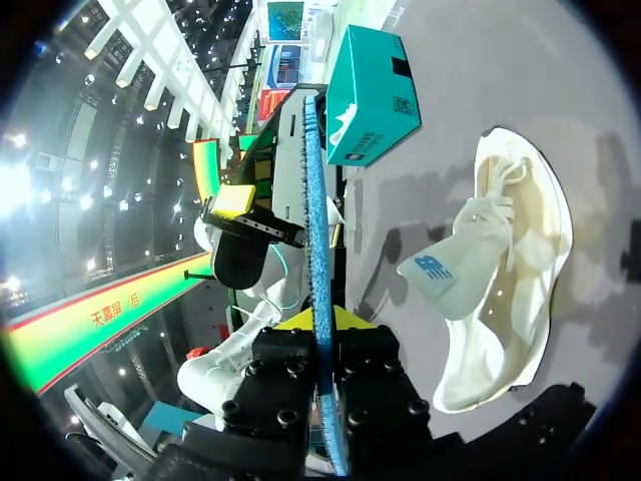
Measured from the camera, the spot at <228, 122> sits behind the spot at <336, 192> by 376.7 centimeters.
The image puts the spot at <359, 56> at a depth of 33.3 centimeters.
Of the spot at <471, 113> and the spot at <463, 155>, nearest the camera position is the spot at <471, 113>.
The spot at <347, 131> appears at a camera distance of 42.8 centimeters.
The range from the camera to the spot at <441, 285> is 11.6 centimeters.
The spot at <228, 122> and the spot at <441, 285> are 823.6 centimeters apart.
